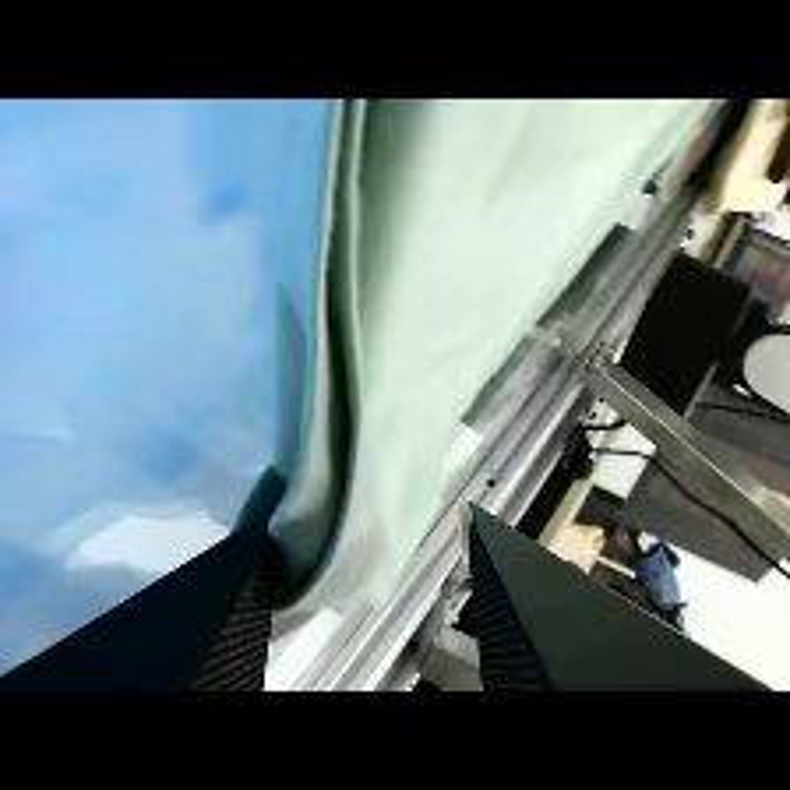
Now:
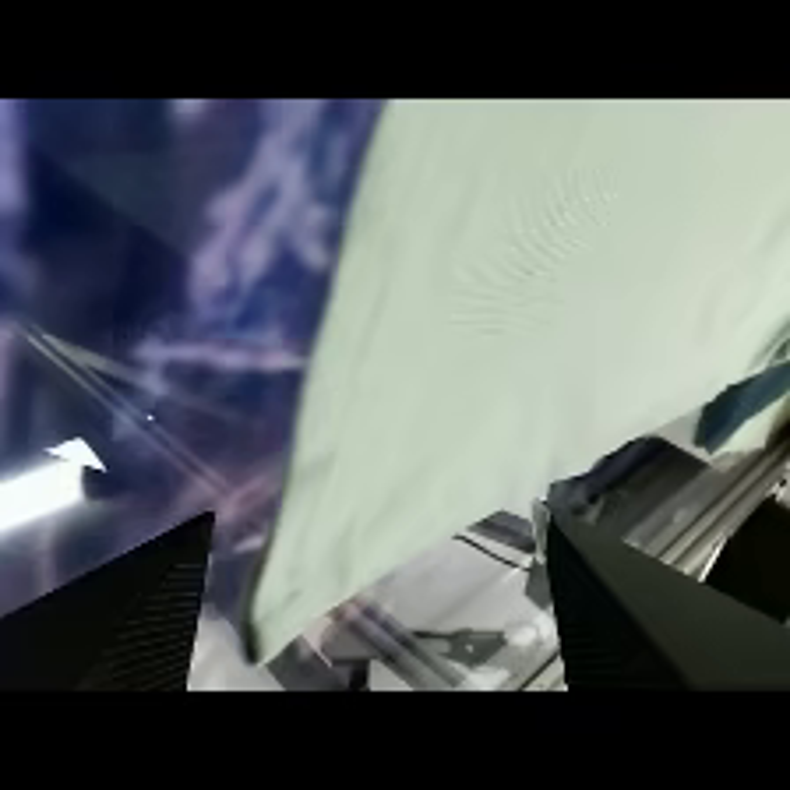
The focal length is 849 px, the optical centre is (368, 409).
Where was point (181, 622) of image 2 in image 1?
on the gripper
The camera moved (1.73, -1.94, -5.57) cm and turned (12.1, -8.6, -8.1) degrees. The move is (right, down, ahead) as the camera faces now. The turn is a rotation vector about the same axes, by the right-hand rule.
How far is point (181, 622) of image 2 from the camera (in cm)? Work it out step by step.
In image 1: it moves with the camera, so can't triangulate
Depth ≈ 11.1 cm
